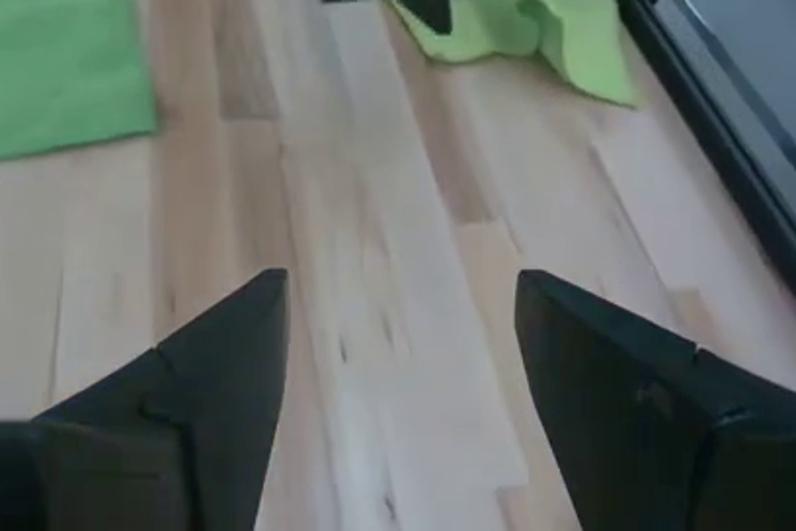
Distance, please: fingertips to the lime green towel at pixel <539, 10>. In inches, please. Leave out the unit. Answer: 16.2
